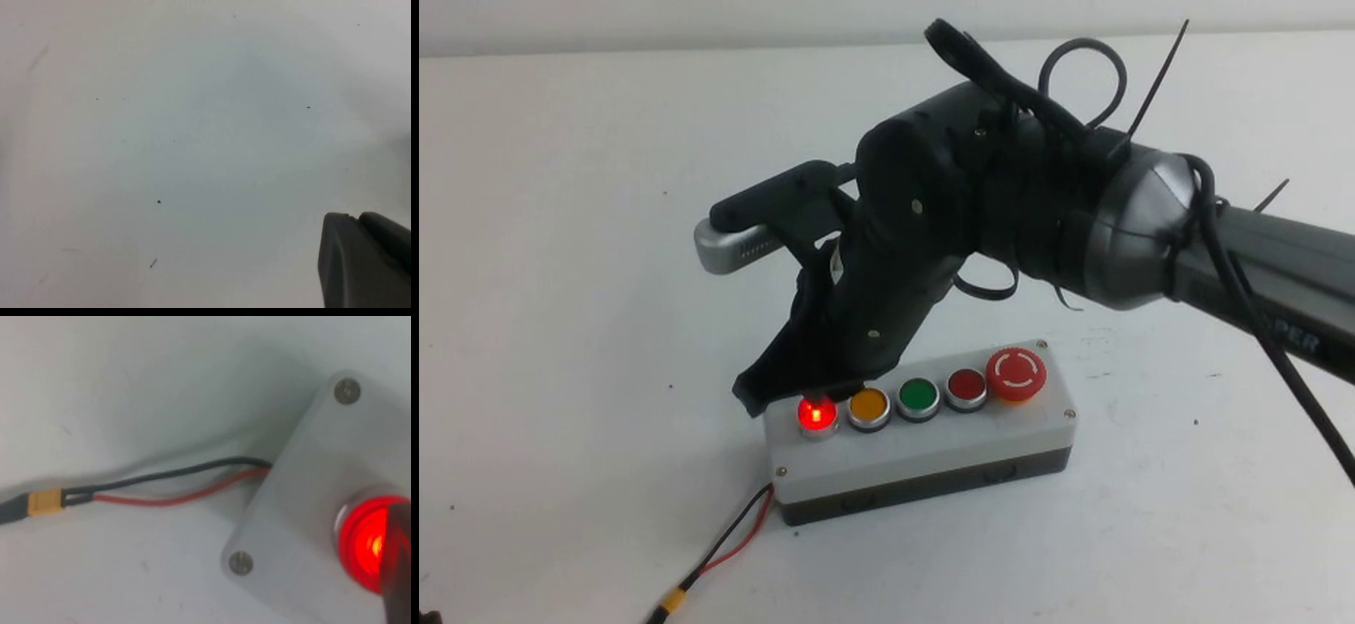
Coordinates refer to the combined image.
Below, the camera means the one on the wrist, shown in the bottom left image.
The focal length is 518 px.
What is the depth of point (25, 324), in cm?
24.1
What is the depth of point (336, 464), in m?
0.15
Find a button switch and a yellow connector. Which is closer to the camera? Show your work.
Button switch: at (364, 544), depth ≈ 13.6 cm
Yellow connector: at (46, 502), depth ≈ 23.4 cm
Comparison: 13.6 < 23.4
Closer to the camera: button switch
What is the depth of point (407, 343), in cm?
21.3
